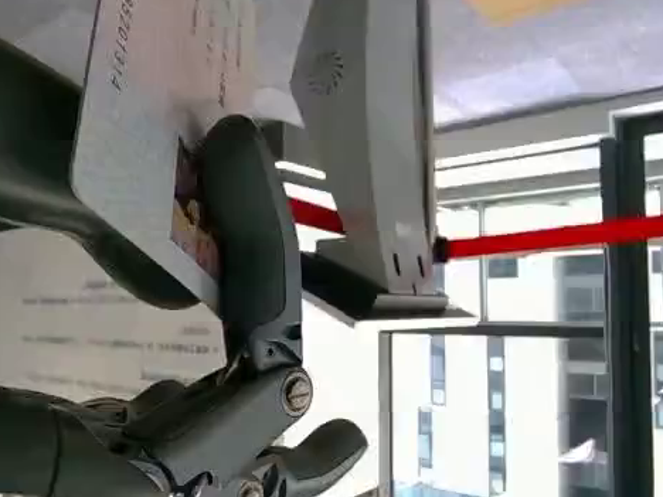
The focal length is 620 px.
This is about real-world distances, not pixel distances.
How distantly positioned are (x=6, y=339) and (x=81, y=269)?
119.1cm

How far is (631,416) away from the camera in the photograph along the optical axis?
3.175 m

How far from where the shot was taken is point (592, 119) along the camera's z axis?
3.330 m

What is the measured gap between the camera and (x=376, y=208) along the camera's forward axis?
1.254 m

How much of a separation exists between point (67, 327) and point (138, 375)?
34.36 inches

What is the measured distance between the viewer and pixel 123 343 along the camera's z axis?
155.36 inches

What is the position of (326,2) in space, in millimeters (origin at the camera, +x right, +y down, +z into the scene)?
(-16, -535, 1369)

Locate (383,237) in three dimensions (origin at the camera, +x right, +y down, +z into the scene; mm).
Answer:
(99, -21, 1258)

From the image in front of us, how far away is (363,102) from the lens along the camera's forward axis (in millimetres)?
1288

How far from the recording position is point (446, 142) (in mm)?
3702

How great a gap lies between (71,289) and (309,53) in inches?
140.24

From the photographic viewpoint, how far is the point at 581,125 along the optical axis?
3.357m

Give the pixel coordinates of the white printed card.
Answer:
(169,64)

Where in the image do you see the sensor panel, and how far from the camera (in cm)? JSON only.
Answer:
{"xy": [367, 106], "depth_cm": 128.6}

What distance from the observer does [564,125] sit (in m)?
3.396
